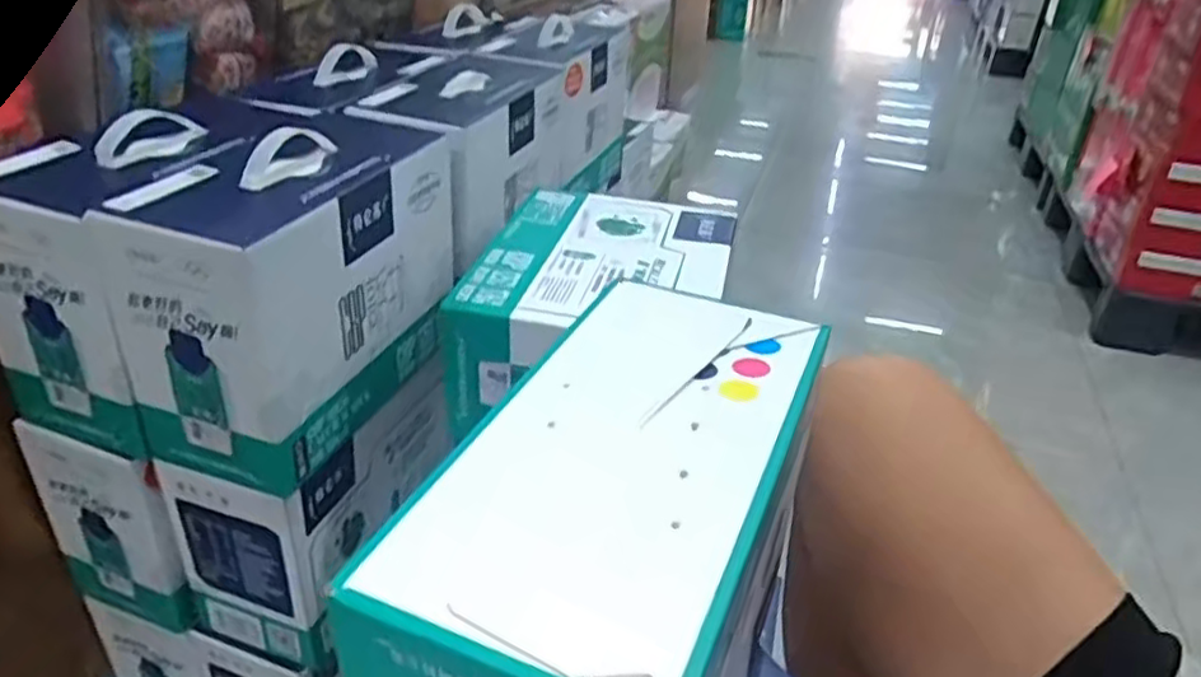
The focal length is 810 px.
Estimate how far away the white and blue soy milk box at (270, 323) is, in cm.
68.3
